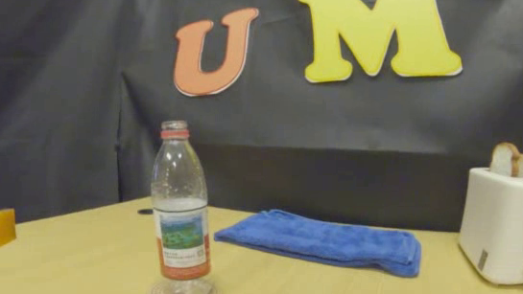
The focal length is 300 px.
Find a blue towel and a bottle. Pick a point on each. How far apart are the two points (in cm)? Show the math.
Blue towel: pixel (283, 233), depth: about 53.1 cm
Bottle: pixel (177, 188), depth: about 31.4 cm
Difference across the image: about 17.9 cm
Depth difference = 53.1 - 31.4 = 21.7 cm
Total distance = sqrt(difference across the image^2 + depth difference^2) = sqrt(17.9^2 + 21.7^2) = 28.1 cm
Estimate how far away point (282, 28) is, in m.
0.671
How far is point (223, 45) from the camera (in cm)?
77.8
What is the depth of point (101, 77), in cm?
99.4
